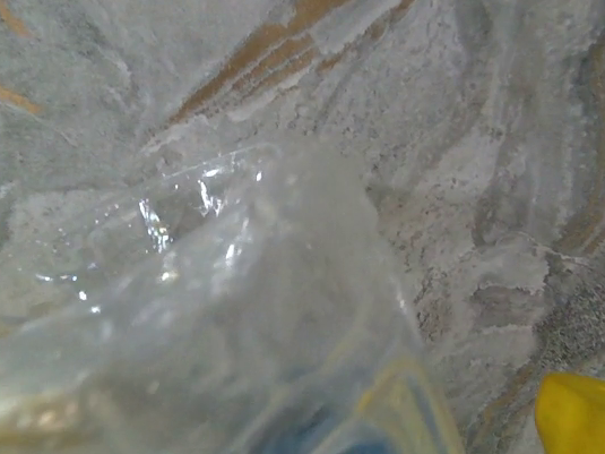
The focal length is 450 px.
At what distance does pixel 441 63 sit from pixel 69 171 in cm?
7.6

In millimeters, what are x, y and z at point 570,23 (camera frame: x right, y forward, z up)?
(59, 96, 45)

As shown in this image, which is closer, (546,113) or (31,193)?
(31,193)

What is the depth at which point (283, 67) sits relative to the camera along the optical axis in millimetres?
84

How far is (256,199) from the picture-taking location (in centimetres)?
9.0

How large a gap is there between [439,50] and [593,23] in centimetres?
3.8

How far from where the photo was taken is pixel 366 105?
0.090 m

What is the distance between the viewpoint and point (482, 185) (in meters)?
0.103

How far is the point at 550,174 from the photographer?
10.7 centimetres

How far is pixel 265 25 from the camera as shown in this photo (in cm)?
8.1

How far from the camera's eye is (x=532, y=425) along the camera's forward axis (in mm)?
132

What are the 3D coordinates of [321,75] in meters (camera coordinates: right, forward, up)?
(0.004, 0.086, 0.029)

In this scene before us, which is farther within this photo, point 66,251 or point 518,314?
point 518,314

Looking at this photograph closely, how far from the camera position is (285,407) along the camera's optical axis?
0.332 feet

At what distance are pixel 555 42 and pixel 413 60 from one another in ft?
0.114

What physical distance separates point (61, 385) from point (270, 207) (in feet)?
0.174

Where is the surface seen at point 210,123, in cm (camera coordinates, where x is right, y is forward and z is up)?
(-1.7, 8.4, 1.9)

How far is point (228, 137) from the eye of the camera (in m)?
0.085

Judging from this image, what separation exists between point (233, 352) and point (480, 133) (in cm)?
7.2
